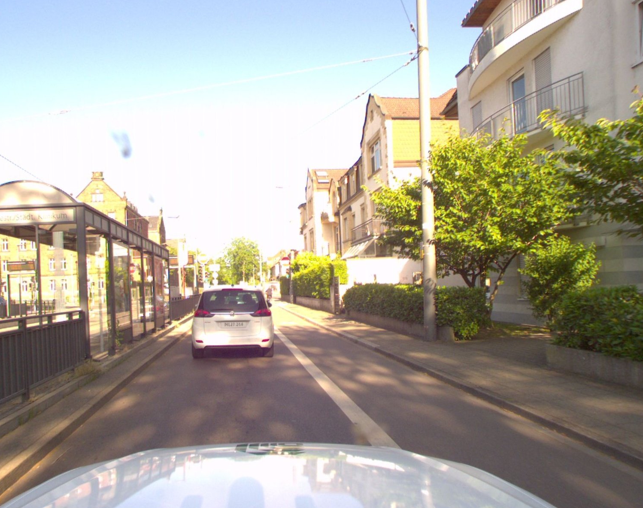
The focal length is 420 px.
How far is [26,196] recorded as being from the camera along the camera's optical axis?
6.29 m

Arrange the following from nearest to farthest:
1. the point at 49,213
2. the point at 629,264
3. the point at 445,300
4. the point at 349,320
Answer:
the point at 49,213 < the point at 445,300 < the point at 629,264 < the point at 349,320

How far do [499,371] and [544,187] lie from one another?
456 centimetres

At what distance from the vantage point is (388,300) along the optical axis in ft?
43.9

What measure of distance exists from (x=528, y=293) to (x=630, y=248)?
7.83 ft

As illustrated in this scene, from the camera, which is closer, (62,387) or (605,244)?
(62,387)

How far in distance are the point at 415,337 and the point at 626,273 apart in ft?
16.4

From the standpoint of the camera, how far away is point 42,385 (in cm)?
486

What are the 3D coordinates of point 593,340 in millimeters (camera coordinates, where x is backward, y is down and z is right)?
(-6292, 1205, 3707)

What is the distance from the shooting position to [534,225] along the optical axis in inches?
405

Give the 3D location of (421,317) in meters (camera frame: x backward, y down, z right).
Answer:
(-11.21, 1.67, 2.51)

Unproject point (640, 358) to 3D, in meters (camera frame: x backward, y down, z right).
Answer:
(-5.60, 1.28, 3.82)

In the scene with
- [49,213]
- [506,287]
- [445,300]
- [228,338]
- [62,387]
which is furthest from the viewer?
[506,287]

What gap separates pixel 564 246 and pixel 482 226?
3416 millimetres

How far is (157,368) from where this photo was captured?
7410 millimetres

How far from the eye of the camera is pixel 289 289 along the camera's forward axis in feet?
131

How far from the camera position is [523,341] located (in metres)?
9.22

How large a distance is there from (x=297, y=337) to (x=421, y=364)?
553 cm

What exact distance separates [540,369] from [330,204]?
112 feet

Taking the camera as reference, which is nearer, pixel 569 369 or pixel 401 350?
pixel 569 369

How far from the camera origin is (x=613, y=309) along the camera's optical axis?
610 centimetres

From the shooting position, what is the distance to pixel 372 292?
48.5ft

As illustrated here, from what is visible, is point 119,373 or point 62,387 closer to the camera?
point 62,387
